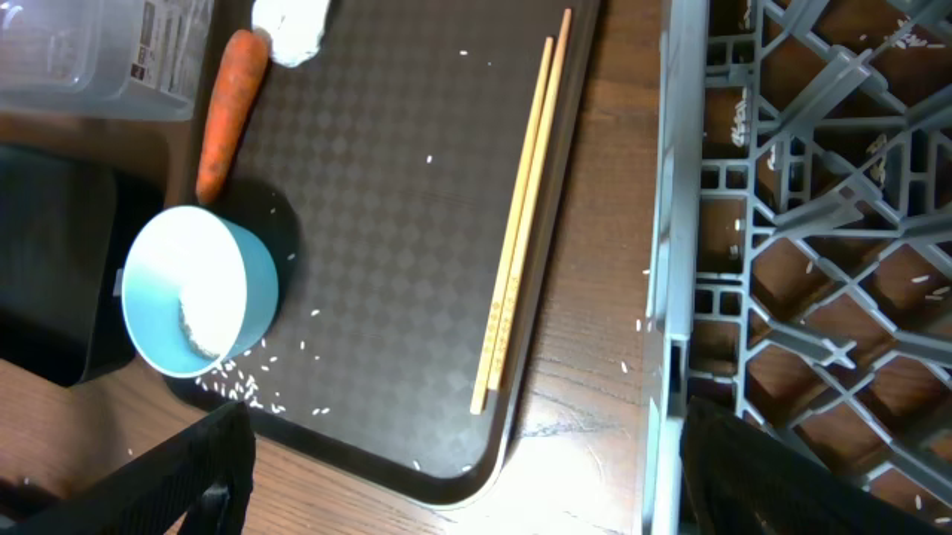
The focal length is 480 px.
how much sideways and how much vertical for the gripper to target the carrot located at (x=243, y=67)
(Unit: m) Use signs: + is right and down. -0.171, -0.057
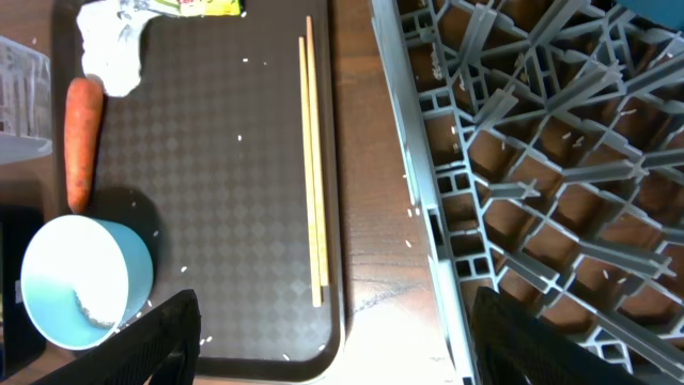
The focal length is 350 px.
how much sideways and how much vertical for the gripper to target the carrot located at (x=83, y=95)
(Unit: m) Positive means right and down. -0.252, -0.016
